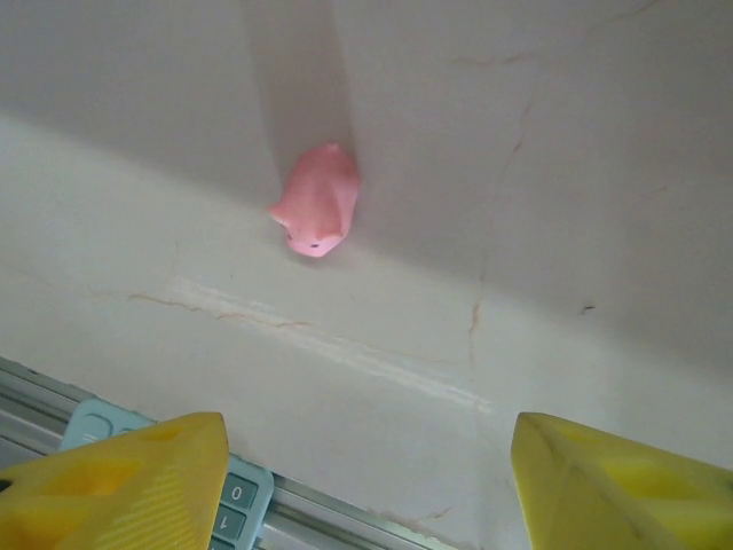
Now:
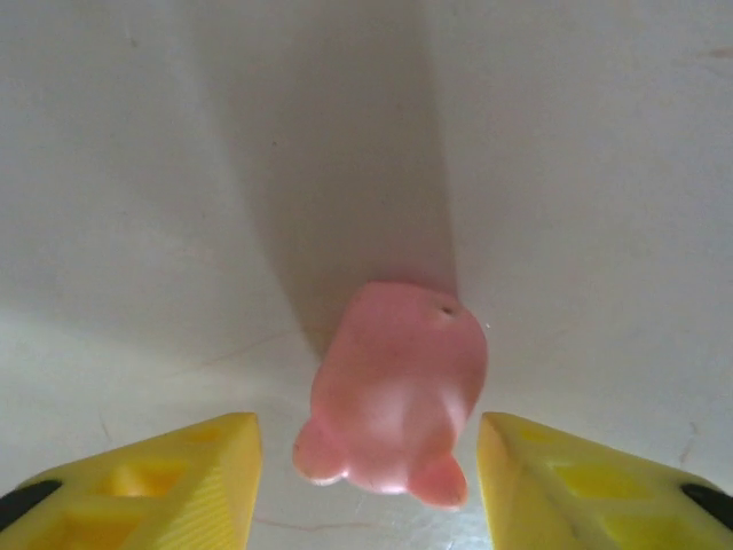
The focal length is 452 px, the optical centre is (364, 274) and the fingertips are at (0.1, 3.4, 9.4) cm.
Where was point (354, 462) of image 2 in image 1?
[293, 217]
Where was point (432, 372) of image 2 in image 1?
[327, 174]
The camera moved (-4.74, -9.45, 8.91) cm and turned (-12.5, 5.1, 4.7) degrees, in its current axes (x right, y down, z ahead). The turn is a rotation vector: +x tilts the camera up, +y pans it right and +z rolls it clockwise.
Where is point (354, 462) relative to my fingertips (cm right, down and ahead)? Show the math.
Match in image 1: (293, 217)
Lens distortion: small
With the camera's turn undone = (293, 217) rotated by (12.5, -5.1, -4.7) degrees = (237, 119)
Parallax in y = 119 - 462 = -343 px
Pixels from centre = 119 - 274 = -155 px
Depth = (focal length × move down - pixels from centre × move ahead) / parallax = (452 × (-9.45) - (-155) × 8.91) / (-343) = (-4271.4 - (-1381.05)) / (-343) = -2890.35 / (-343) = 8.4 cm
Right of the camera = (x - centre x) × depth / focal length = (354 - 364) × 8.4 / 452 = -0.2 cm
Down from the camera = (y - centre y) × depth / focal length = (462 - 274) × 8.4 / 452 = 3.5 cm
From the fingertips = (right, down, depth) - fingertips = (-0.2, 3.5, 8.4) - (0.1, 3.4, 9.4) = (-0.3, 0.1, -1.0) cm
Would closing now pinch that exact spot? yes
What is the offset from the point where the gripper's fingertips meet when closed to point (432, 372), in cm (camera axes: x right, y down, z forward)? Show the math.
Match in image 1: (327, 174)
Lens distortion: small
With the camera's turn undone = (327, 174) rotated by (12.5, -5.1, -4.7) degrees = (268, 67)
Parallax in y = 67 - 372 = -305 px
Pixels from centre = 67 - 274 = -207 px
Depth = (focal length × move down - pixels from centre × move ahead) / parallax = (452 × (-9.45) - (-207) × 8.91) / (-305) = (-4271.4 - (-1844.37)) / (-305) = -2427.03 / (-305) = 8.0 cm
Right of the camera = (x - centre x) × depth / focal length = (432 - 364) × 8.0 / 452 = 1.2 cm
Down from the camera = (y - centre y) × depth / focal length = (372 - 274) × 8.0 / 452 = 1.7 cm
From the fingertips = (right, down, depth) - fingertips = (1.2, 1.7, 8.0) - (0.1, 3.4, 9.4) = (1.1, -1.7, -1.4) cm
Would closing now pinch that exact spot? no
